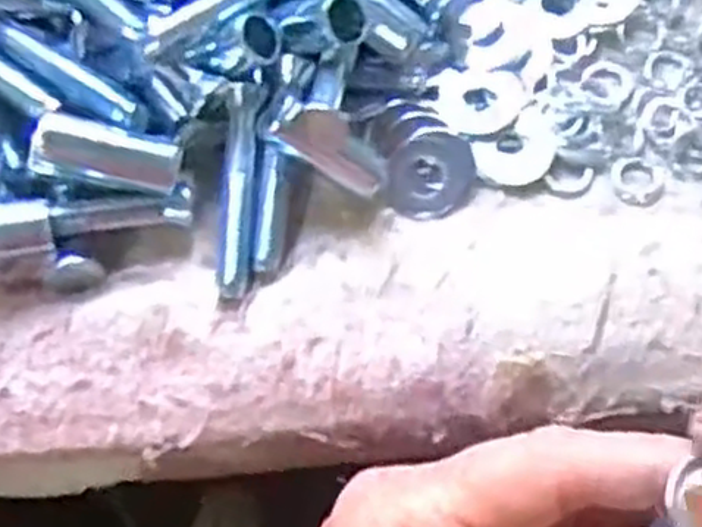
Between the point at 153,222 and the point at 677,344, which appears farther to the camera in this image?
the point at 153,222

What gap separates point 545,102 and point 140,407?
136mm

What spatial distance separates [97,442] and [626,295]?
138 mm

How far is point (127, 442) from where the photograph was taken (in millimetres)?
255

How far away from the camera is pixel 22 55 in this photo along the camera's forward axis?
26.3 cm

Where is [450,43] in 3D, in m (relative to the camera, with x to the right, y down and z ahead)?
(0.028, -0.063, 0.278)

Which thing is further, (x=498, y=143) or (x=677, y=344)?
(x=498, y=143)

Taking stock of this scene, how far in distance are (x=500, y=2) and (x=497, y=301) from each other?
0.299 ft

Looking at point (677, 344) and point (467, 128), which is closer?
point (677, 344)

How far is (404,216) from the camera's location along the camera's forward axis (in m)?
0.265

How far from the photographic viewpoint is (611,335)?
0.797ft

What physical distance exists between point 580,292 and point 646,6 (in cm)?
9.4

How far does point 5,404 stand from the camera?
258mm

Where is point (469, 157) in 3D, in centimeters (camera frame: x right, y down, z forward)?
(3.2, -2.9, 26.7)

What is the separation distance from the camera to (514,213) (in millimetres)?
264

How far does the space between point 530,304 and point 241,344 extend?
2.92 inches

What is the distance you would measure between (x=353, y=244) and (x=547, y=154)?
0.059 meters

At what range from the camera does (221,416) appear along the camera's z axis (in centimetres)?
25.2

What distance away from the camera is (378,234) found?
26.3 cm

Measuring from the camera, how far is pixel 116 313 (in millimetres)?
260

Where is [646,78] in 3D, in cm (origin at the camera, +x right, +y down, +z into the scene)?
(8.5, -5.3, 27.4)
